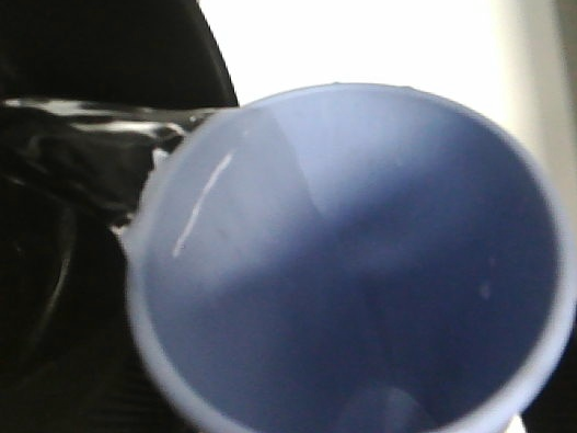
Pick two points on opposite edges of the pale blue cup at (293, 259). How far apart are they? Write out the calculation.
True size: about 7.7 cm
Endpoints: (128, 259), (568, 259)
Size in pixels = 568 - 128 = 440 px
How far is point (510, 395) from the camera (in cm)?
6.9
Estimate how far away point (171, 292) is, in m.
0.10
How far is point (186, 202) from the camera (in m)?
0.11
